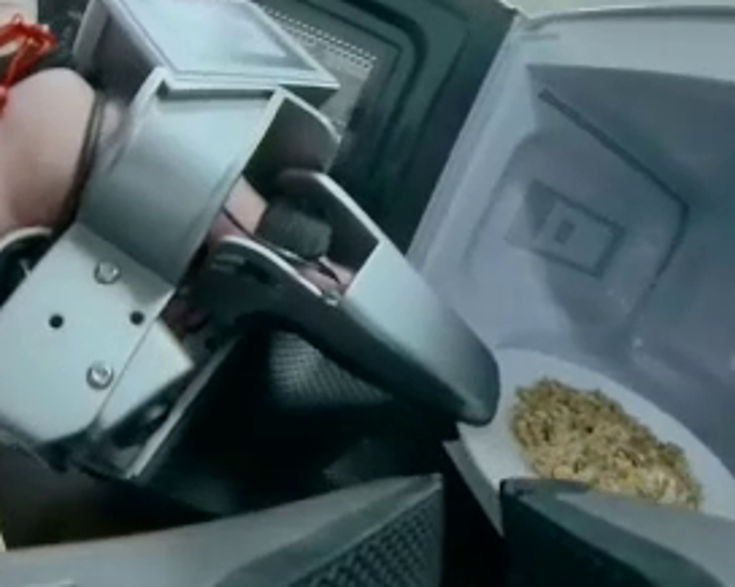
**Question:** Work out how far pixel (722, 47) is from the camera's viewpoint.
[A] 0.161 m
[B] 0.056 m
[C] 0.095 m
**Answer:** C

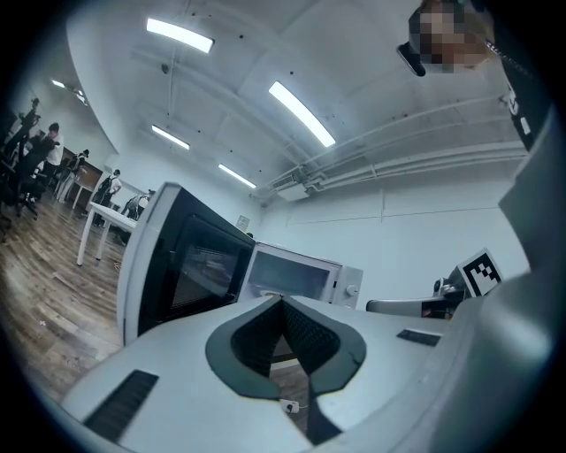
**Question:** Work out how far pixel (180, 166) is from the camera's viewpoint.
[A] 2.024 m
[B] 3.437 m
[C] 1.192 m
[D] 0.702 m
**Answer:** B

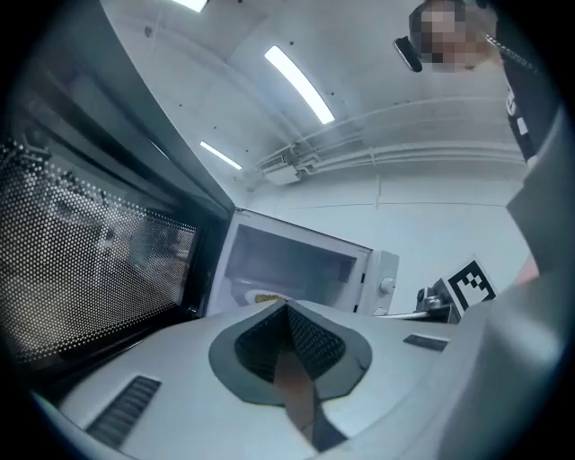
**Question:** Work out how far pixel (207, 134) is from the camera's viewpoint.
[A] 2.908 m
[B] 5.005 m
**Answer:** A

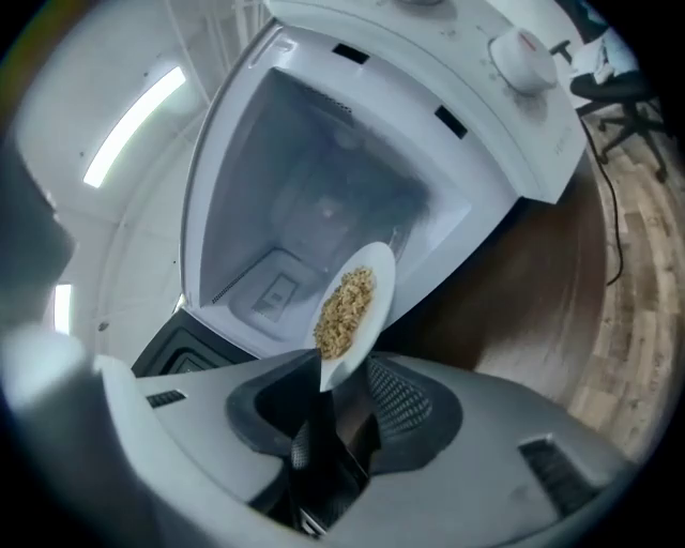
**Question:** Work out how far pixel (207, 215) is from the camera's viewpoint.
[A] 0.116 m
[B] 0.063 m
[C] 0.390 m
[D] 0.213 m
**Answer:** A

